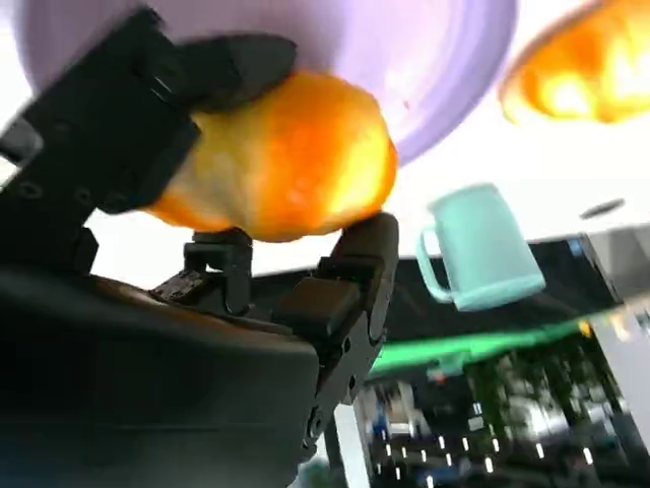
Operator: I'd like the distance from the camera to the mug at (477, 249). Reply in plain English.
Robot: The estimated depth of the mug at (477, 249) from the camera is 34.0 cm.
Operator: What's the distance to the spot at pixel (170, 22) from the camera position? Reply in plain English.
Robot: The spot at pixel (170, 22) has a depth from the camera of 15.5 cm.
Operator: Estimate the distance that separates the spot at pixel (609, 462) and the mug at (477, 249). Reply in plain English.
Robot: The distance of the spot at pixel (609, 462) from the mug at (477, 249) is about 478.7 cm.
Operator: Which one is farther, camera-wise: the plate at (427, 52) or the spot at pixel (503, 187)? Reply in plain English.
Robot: When the plate at (427, 52) and the spot at pixel (503, 187) are compared by camera distance, the farther is the spot at pixel (503, 187).
